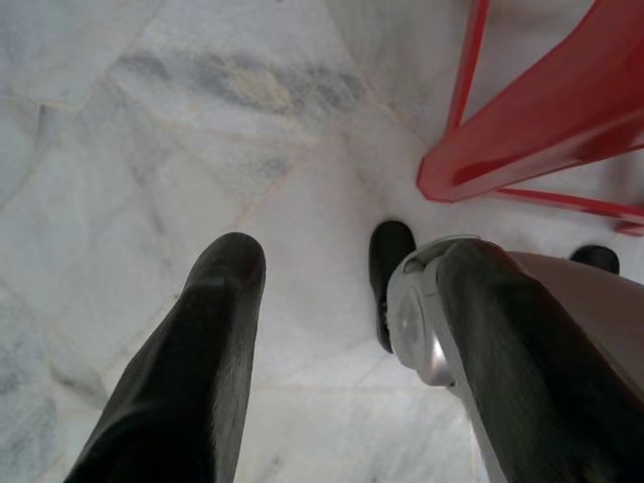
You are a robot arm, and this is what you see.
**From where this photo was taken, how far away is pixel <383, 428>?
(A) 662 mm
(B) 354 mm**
A

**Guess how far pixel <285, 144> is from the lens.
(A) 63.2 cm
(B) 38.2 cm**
A

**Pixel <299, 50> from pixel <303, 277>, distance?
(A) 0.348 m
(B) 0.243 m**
A

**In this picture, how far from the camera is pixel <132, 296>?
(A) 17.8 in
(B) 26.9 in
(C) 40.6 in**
B

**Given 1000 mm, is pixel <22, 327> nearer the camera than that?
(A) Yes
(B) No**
A

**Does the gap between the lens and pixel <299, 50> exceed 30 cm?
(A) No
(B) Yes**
B

